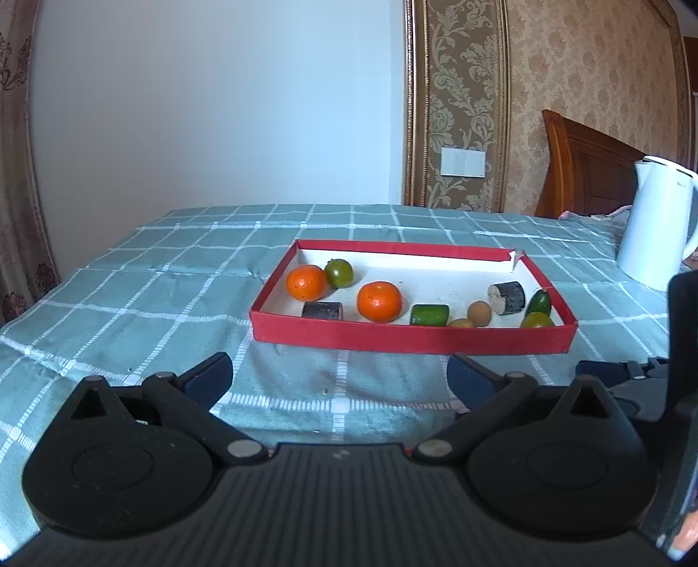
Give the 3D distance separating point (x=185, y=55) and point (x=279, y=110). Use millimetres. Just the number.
357
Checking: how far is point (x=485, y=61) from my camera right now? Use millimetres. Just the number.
828
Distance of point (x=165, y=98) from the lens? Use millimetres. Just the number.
765
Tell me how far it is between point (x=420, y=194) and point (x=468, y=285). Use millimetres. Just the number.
634
